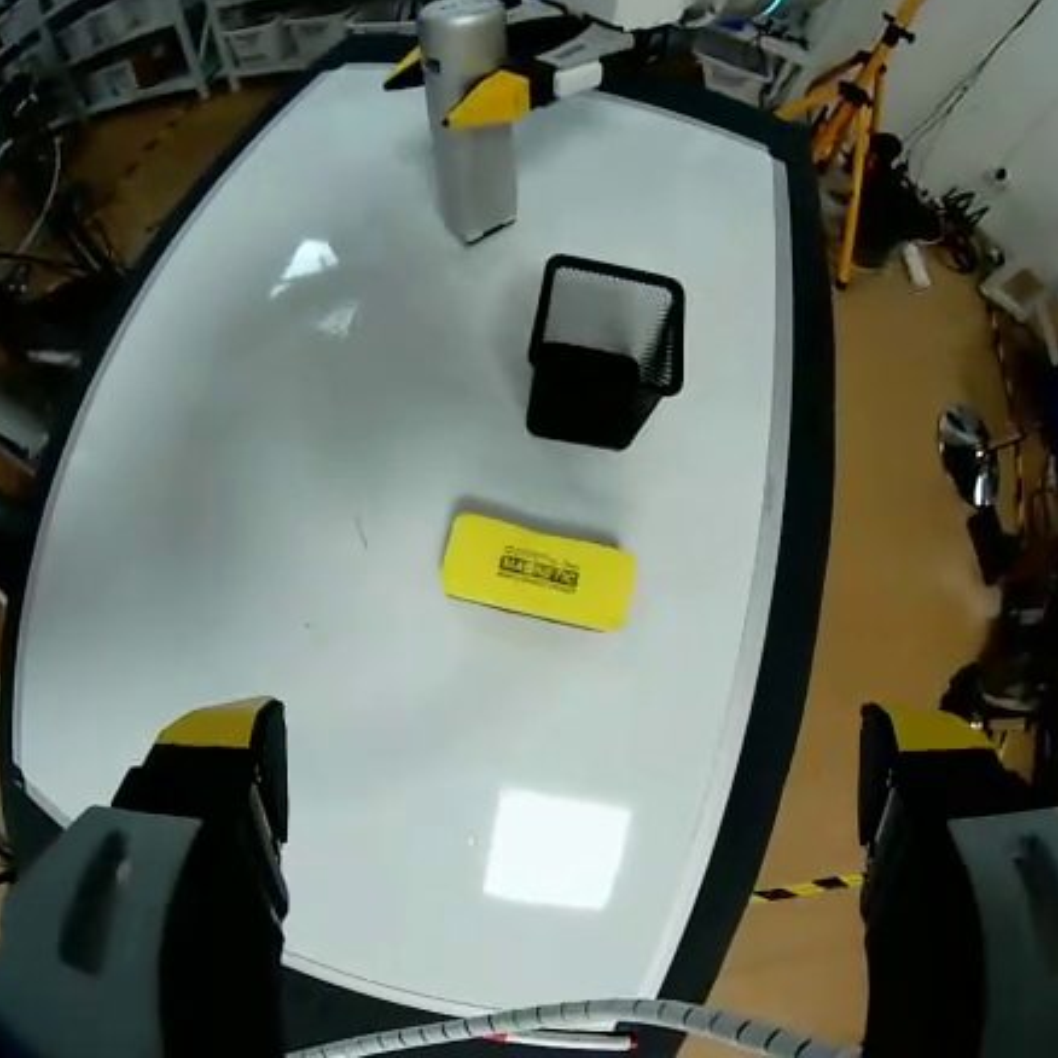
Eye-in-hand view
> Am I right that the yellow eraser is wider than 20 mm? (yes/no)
Yes
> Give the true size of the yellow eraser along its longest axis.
110 mm
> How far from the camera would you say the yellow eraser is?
285 mm
